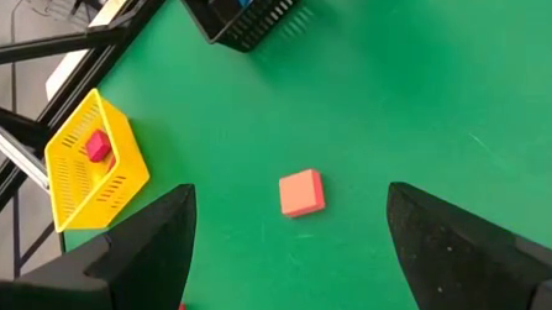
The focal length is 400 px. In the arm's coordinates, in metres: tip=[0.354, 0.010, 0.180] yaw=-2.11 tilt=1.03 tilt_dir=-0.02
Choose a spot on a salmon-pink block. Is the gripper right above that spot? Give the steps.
Salmon-pink block: pixel (303, 201)
Going straight down, the gripper lands at: (466, 272)
Error right in the image: about -0.096 m
Error up in the image: about 0.058 m
Image right, in the arm's axes = (cos(yaw), sin(yaw)) = (cos(-2.11), sin(-2.11)) = (-0.513, -0.858)
Image up, in the arm's axes = (-sin(yaw), cos(yaw)) = (0.858, -0.513)
Move = error right * image right + error up * image up = -0.096 * (-0.513, -0.858) + 0.058 * (0.858, -0.513) = (0.099, 0.053) m
Target = tip + move = (0.354, 0.010) + (0.099, 0.053) = (0.453, 0.063) m
Distance to move = sqrt(0.099^2 + 0.053^2) = 0.112 m
Lined up (within 0.02 m)? 0.112 >= 0.02, so no
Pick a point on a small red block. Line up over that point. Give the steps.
Small red block: pixel (96, 146)
Going straight down, the gripper lands at: (466, 272)
Error right in the image: about -0.375 m
Error up in the image: about 0.178 m
Image right, in the arm's axes = (cos(yaw), sin(yaw)) = (cos(-2.11), sin(-2.11)) = (-0.513, -0.858)
Image up, in the arm's axes = (-sin(yaw), cos(yaw)) = (0.858, -0.513)
Move = error right * image right + error up * image up = -0.375 * (-0.513, -0.858) + 0.178 * (0.858, -0.513) = (0.345, 0.230) m
Target = tip + move = (0.354, 0.010) + (0.345, 0.230) = (0.699, 0.240) m
Distance to move = sqrt(0.345^2 + 0.230^2) = 0.415 m
Already lined up (within 0.02 m)? 0.415 >= 0.02, so no
